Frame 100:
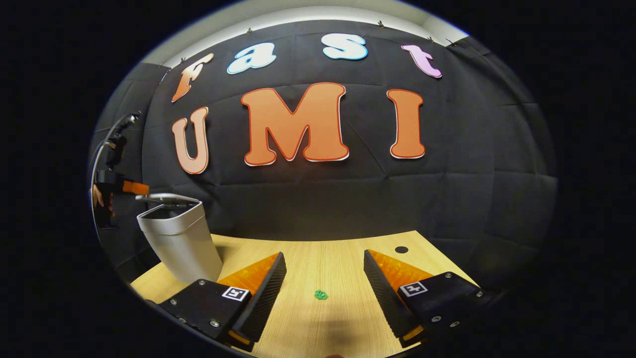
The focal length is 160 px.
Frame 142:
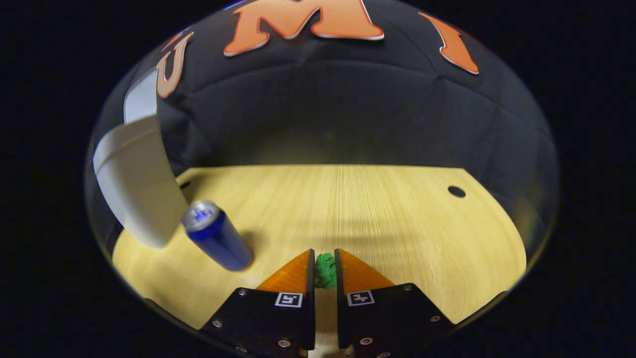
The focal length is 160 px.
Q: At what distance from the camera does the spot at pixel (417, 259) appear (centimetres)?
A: Roughly 21.0 centimeters.
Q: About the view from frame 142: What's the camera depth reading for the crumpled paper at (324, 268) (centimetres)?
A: The crumpled paper at (324, 268) sits about 11.8 centimeters away.
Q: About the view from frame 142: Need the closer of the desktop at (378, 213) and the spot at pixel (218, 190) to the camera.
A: The desktop at (378, 213), by the look of it.
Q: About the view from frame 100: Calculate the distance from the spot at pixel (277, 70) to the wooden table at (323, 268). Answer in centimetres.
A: About 91.3 centimeters, straight-line.
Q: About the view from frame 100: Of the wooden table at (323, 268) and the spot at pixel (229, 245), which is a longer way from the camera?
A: The spot at pixel (229, 245).
